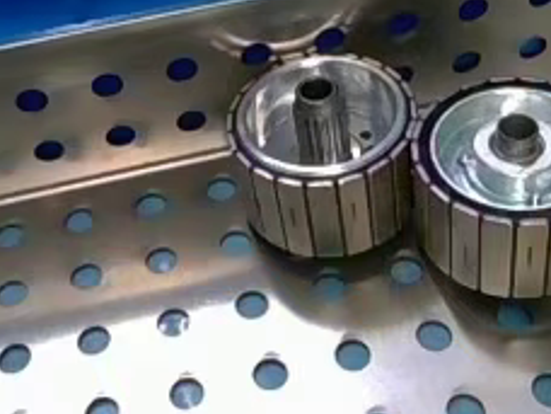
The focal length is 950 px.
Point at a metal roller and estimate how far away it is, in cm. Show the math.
Pixel: (515, 158)
Opposite edges: (518, 81), (518, 296)
Size in the image = 296 - 81 = 215 px
Actual size ≈ 3.9 cm
Distance = focal length · actual size / size in the image = 950 · 3.9 / 215 = 17.2 cm
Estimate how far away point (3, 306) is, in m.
0.184
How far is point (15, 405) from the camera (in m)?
0.168
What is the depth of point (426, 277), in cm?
17.9
